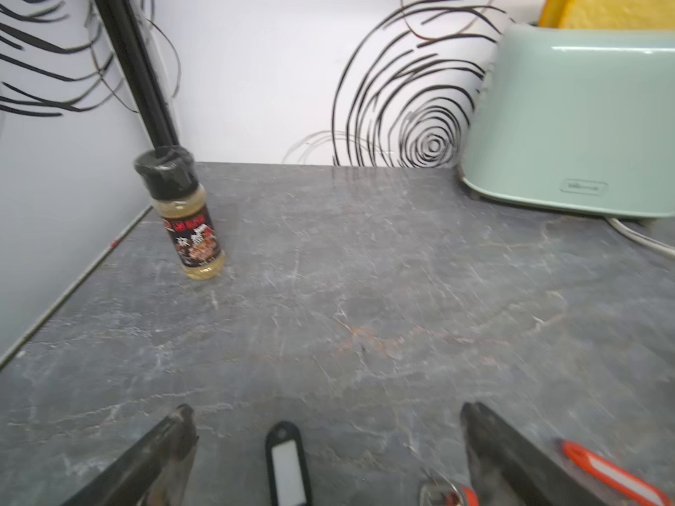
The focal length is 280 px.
> From where this photo was taken, how far away is the black-tagged key at <287, 464>?
Roughly 16.2 centimeters.
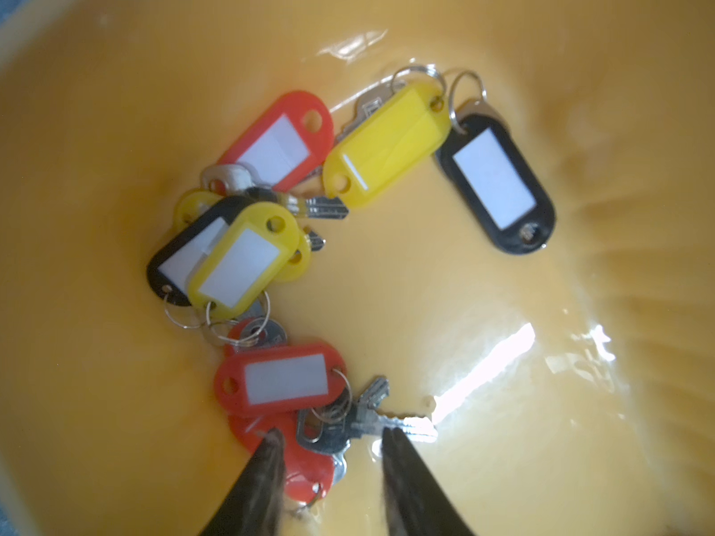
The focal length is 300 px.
> From where this photo was taken, how far away is the keys at <260, 259>?
Roughly 9.8 centimeters.
